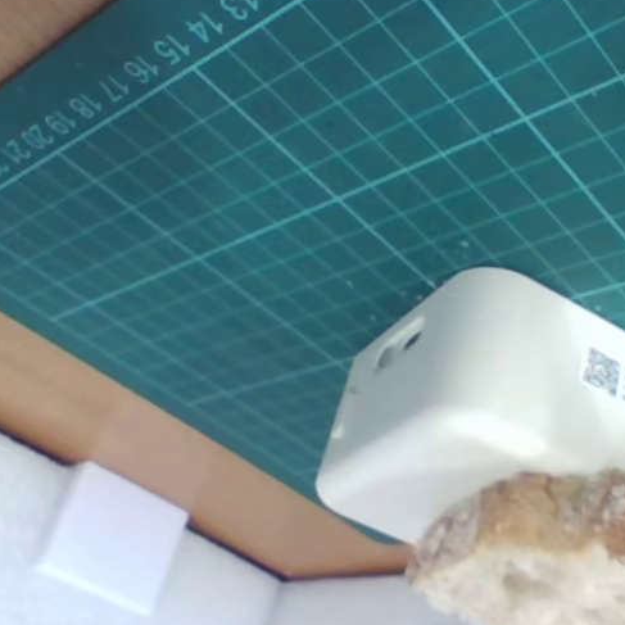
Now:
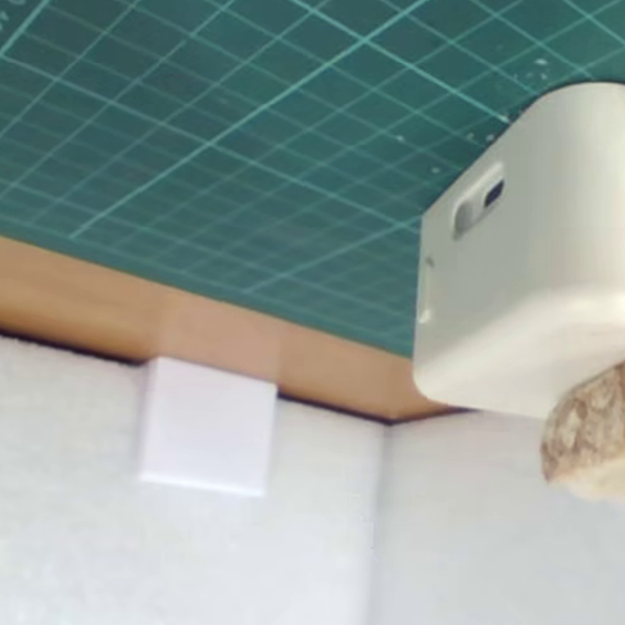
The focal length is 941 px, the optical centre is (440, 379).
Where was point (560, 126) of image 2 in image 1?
[470, 292]
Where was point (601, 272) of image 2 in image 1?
[480, 399]
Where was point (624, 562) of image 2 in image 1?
out of view
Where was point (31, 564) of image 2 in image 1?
out of view
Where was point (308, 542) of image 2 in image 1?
out of view
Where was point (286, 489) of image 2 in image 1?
[173, 615]
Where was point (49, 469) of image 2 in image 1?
out of view
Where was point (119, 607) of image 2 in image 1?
out of view
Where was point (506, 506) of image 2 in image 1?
out of view
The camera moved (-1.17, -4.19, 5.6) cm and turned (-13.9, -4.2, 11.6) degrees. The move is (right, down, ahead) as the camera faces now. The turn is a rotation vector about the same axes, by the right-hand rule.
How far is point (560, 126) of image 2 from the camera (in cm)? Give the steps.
Match in image 1: (470, 292)
Lens distortion: small
Corrected for the turn = (470, 292) rotated by (13.9, 4.2, -11.6) degrees = (499, 40)
Parallax in y = 40 − 126 = -86 px
Pixels from centre = 40 − 379 = -339 px
Depth = (focal length × move down − pixels from centre × move ahead) ÷ parallax = (941 × (-4.19) − (-339) × 5.6) ÷ (-86) = (-3942.79 − (-1898.4)) ÷ (-86) = -2044.39 ÷ (-86) = 23.8 cm
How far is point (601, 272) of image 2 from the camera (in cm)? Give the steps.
Match in image 1: (480, 399)
Lens distortion: small
Corrected for the turn = (480, 399) rotated by (13.9, 4.2, -11.6) degrees = (531, 152)
Parallax in y = 152 − 272 = -120 px
Pixels from centre = 152 − 379 = -227 px
Depth = (focal length × move down − pixels from centre × move ahead) ÷ parallax = (941 × (-4.19) − (-227) × 5.6) ÷ (-120) = (-3942.79 − (-1271.2)) ÷ (-120) = -2671.59 ÷ (-120) = 22.3 cm
